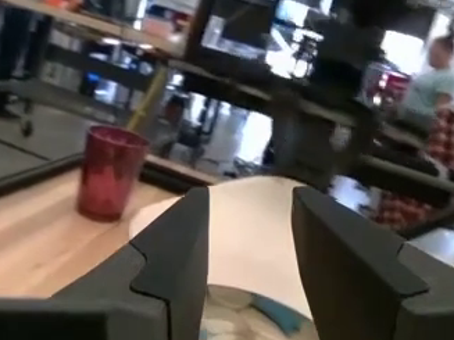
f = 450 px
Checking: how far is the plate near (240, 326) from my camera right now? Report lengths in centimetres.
42.3 cm.

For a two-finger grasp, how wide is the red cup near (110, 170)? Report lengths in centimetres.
7.3 cm.

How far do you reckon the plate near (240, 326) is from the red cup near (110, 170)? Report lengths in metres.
0.264 m.

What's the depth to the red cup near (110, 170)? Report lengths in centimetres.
58.6 cm.

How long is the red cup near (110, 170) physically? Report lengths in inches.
5.0 in.

